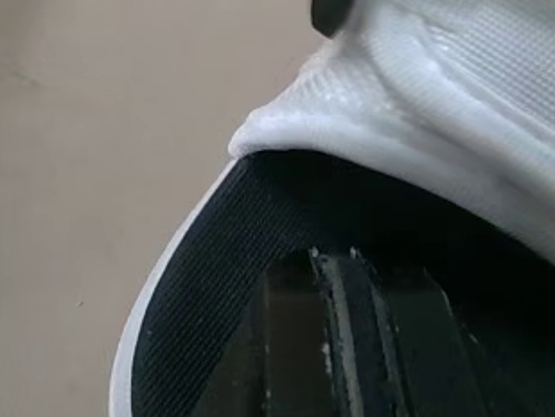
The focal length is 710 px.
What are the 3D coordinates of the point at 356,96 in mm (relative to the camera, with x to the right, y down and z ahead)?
(10, -14, 86)

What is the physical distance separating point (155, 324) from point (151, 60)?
0.182ft

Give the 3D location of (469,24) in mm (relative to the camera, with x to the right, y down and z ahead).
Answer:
(22, -21, 79)

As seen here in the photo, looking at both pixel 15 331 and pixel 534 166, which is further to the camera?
pixel 15 331

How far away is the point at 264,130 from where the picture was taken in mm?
95

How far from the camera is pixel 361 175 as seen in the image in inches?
3.90

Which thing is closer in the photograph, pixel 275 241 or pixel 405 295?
pixel 405 295

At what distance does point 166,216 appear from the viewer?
0.371 feet

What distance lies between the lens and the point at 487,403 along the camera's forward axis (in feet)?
0.205

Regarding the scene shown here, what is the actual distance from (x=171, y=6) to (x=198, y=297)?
0.068m

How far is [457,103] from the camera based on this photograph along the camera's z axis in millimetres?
79

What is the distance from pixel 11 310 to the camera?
4.01 inches

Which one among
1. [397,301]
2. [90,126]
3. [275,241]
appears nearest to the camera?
[397,301]

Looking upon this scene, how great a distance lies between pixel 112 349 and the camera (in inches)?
3.93

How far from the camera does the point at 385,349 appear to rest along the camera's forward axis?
6.5 cm

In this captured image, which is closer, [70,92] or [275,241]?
[275,241]

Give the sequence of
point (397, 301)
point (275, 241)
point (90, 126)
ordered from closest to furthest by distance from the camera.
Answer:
point (397, 301) → point (275, 241) → point (90, 126)

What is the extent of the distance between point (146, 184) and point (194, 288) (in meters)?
0.025

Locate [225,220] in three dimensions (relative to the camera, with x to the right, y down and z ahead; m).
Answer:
(-0.008, 0.002, 0.102)

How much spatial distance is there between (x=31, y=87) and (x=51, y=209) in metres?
0.026

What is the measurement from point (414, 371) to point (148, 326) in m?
0.047

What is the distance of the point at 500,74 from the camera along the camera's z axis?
0.079m
